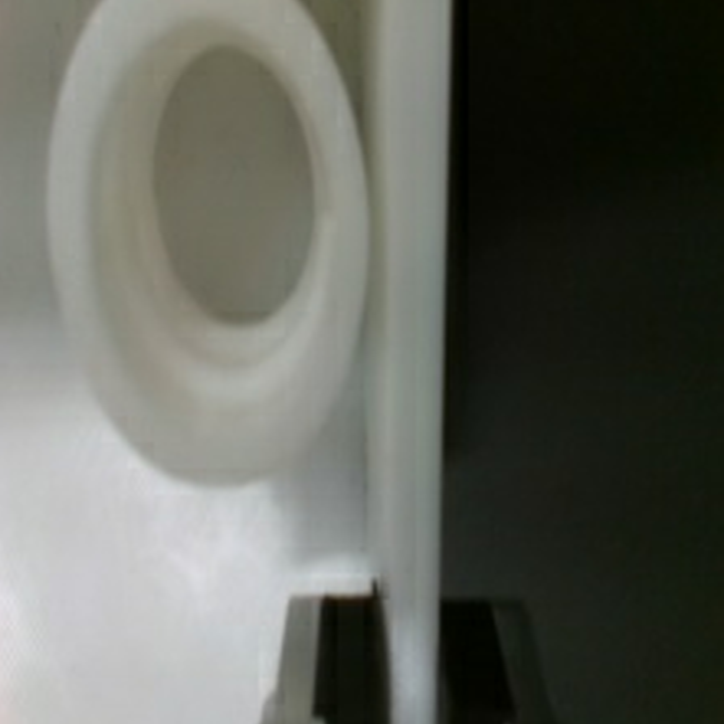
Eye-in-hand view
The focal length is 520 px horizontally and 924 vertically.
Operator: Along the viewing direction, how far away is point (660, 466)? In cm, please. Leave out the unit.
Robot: 11.0
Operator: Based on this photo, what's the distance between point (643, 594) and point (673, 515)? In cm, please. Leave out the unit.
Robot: 1.2
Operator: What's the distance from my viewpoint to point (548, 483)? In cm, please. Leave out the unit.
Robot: 10.7
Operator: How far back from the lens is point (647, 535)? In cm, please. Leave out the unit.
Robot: 11.3
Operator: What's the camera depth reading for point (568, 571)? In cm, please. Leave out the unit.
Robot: 11.2
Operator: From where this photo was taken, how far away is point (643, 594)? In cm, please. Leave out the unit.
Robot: 11.6
